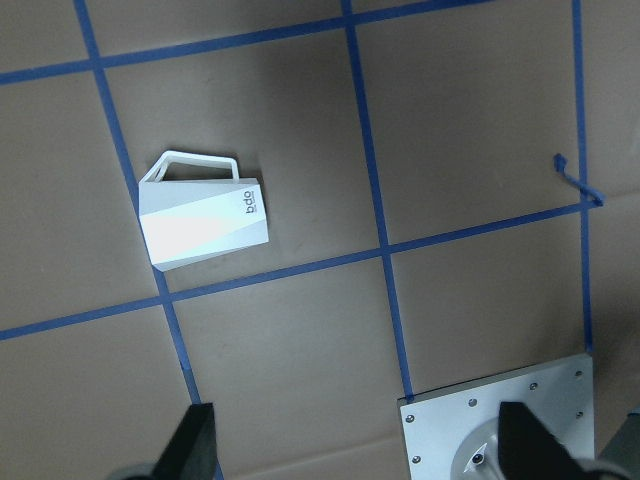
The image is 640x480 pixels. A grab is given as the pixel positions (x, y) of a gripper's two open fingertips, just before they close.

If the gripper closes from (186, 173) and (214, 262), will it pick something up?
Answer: Yes

